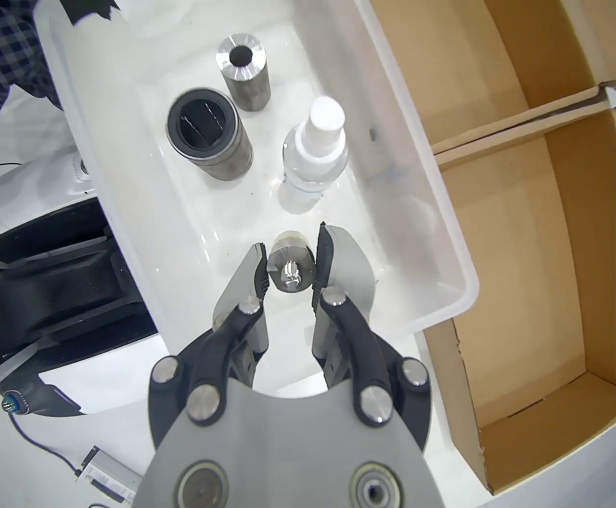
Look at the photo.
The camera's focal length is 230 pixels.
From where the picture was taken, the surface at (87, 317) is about 51.8 centimetres away.
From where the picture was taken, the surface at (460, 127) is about 22.4 centimetres away.
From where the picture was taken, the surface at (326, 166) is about 12.0 centimetres away.
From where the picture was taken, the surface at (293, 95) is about 22.3 centimetres away.
